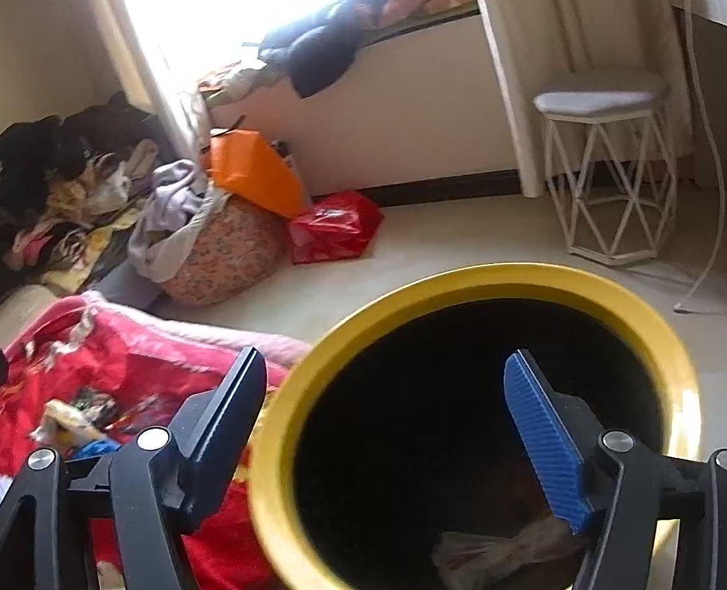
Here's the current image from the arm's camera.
Of the two, pixel [305, 456] and pixel [438, 313], the one nearest the camera is pixel [305, 456].
The camera sees pixel [493, 426] at a depth of 0.380 m.
Measured from the camera, the farther of pixel [267, 177] and pixel [237, 514] is pixel [267, 177].
The distance between the lens and pixel [144, 339] is 0.466 m.
Measured from the camera, pixel [423, 122] is 1.363 m away.
